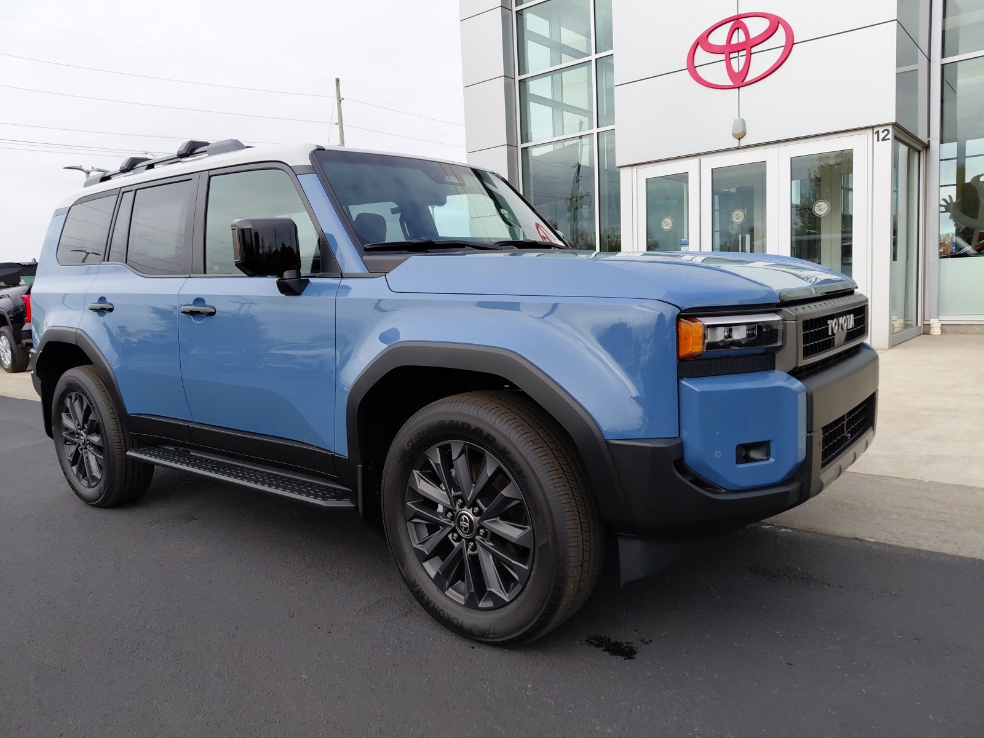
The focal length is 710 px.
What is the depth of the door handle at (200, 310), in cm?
320.7
